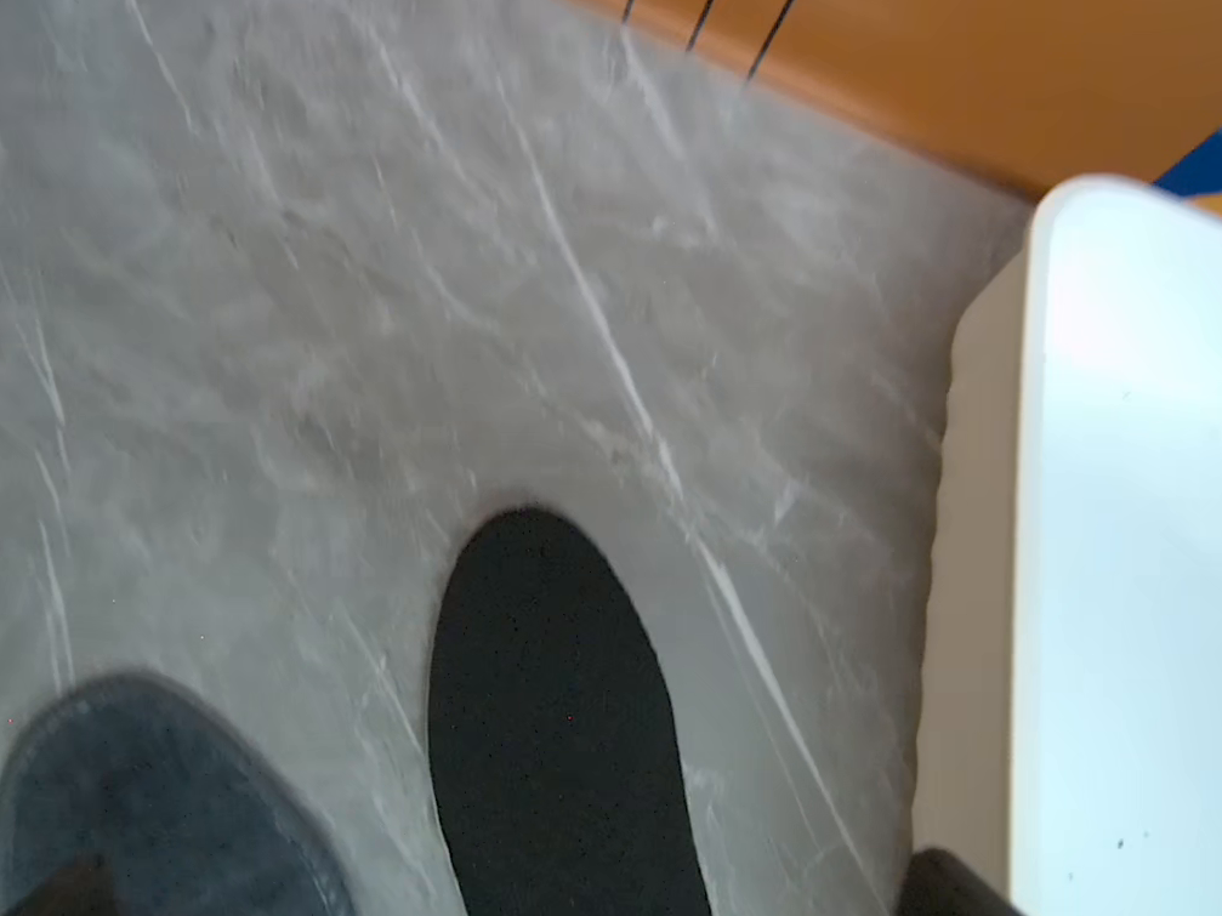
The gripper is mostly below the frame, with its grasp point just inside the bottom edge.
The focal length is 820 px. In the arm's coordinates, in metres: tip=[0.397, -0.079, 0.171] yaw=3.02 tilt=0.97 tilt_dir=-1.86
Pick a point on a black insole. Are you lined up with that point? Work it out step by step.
Black insole: pixel (552, 730)
Spot straight below the gripper: (386, 893)
Offset right in the image ≈ 0.048 m
Offset up in the image ≈ 0.042 m
Image right, in the arm's axes = (cos(yaw), sin(yaw)) = (cos(3.02), sin(3.02)) = (-0.993, 0.121)
Image up, in the arm's axes = (-sin(yaw), cos(yaw)) = (-0.121, -0.993)
Move = offset right × image right + offset up × image up = 0.048 × (-0.993, 0.121) + 0.042 × (-0.121, -0.993) = (-0.053, -0.036) m
Target = tip + move = (0.397, -0.079) + (-0.053, -0.036) = (0.344, -0.115) m
Distance to move = √((-0.053)² + (-0.036)²) = 0.064 m
Lined up (within 0.02 m)? 0.064 ≥ 0.02, so no
